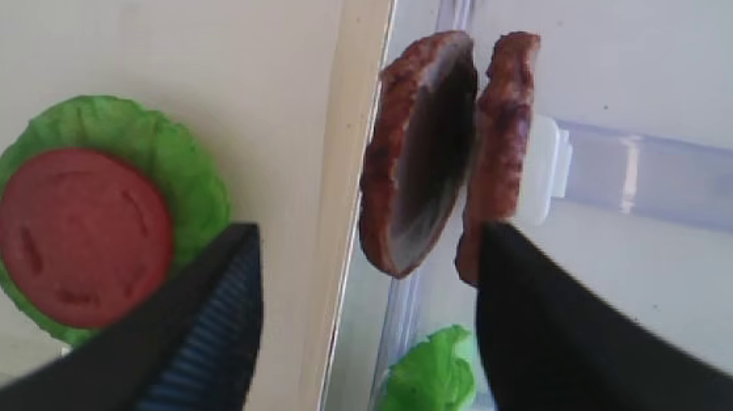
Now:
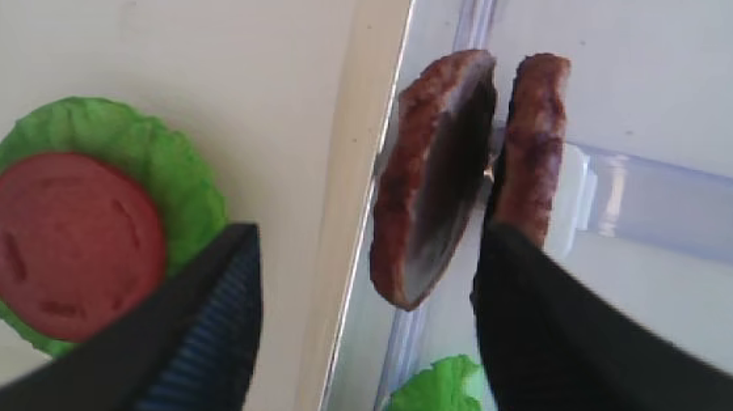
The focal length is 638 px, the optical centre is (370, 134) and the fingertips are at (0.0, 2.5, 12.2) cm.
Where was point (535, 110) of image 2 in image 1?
[505, 81]
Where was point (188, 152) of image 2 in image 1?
[190, 143]
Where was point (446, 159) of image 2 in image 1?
[427, 131]
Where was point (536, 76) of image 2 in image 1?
[508, 51]
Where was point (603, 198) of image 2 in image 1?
[583, 171]
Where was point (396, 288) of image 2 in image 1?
[384, 254]
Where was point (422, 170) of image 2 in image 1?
[403, 141]
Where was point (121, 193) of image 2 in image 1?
[129, 184]
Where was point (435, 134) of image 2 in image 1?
[414, 106]
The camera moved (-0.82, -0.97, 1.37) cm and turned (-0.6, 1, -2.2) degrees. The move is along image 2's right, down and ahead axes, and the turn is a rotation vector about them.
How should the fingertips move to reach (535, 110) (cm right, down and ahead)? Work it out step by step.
Match in image 1: (505, 81)
Lens distortion: small
With the camera's turn undone = (505, 81) rotated by (0.6, -1, 2.2) degrees = (496, 79)
Disparity in x = 496 - 535 = -39 px
Pixels from centre = 496 - 370 = 126 px
Depth = (focal length · move right - pixels from centre · move ahead) / disparity = (638 · (-0.82) - 126 · 1.37) / (-39) = (-523.16 - 172.62) / (-39) = -695.78 / (-39) = 17.8 cm
Right of the camera = (x - centre x) · depth / focal length = (535 - 370) · 17.8 / 638 = 4.6 cm
Down from the camera = (y - centre y) · depth / focal length = (110 - 134) · 17.8 / 638 = -0.7 cm
Offset = (right, down, depth) - fingertips = (4.6, -0.7, 17.8) - (0.0, 2.5, 12.2) = (4.6, -3.2, 5.6) cm
Is that point where the fingertips would close? no
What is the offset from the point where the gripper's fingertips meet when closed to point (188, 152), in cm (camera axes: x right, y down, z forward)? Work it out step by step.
Match in image 1: (190, 143)
Lens distortion: small
With the camera's turn undone = (190, 143) rotated by (0.6, -1, 2.2) degrees = (178, 129)
Disparity in y = 129 - 152 = -23 px
Pixels from centre = 129 - 134 = -5 px
Depth = (focal length · move down - pixels from centre · move ahead) / disparity = (638 · (-0.97) - (-5) · 1.37) / (-23) = (-618.86 - (-6.85)) / (-23) = -612.01 / (-23) = 26.6 cm
Right of the camera = (x - centre x) · depth / focal length = (188 - 370) · 26.6 / 638 = -7.6 cm
Down from the camera = (y - centre y) · depth / focal length = (152 - 134) · 26.6 / 638 = 0.8 cm
Offset = (right, down, depth) - fingertips = (-7.6, 0.8, 26.6) - (0.0, 2.5, 12.2) = (-7.6, -1.7, 14.4) cm
Is that point where the fingertips would close? no
